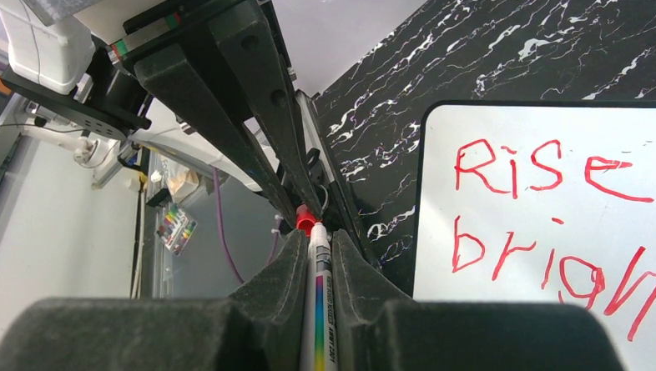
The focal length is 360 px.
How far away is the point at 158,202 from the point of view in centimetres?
107.2

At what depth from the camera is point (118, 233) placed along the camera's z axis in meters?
2.630

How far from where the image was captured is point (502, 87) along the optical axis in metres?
0.535

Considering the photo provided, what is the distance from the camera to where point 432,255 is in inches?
15.01

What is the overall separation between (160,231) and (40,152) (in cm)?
217.9

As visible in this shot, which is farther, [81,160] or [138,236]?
[138,236]

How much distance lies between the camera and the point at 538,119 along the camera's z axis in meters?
0.295

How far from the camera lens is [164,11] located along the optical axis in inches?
5.62

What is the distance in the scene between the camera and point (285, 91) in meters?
0.174

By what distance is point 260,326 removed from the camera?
41 millimetres

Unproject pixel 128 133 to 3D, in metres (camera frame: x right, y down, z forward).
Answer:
(-0.237, -0.062, 0.426)

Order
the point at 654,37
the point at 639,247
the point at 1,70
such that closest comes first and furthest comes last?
1. the point at 639,247
2. the point at 654,37
3. the point at 1,70

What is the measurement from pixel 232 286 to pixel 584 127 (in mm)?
647

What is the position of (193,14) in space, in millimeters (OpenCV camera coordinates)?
(-54, -68, 144)

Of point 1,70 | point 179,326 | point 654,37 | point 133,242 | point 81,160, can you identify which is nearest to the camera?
point 179,326

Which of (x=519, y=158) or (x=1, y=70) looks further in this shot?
(x=1, y=70)

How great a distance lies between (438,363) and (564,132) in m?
0.314

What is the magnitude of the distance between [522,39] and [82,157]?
1.401 m

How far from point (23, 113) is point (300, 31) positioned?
67.3 cm

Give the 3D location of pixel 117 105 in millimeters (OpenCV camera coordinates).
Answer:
(-239, -91, 406)

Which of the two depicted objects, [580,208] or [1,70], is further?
[1,70]

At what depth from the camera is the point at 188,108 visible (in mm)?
161

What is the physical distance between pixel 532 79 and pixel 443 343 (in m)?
0.578
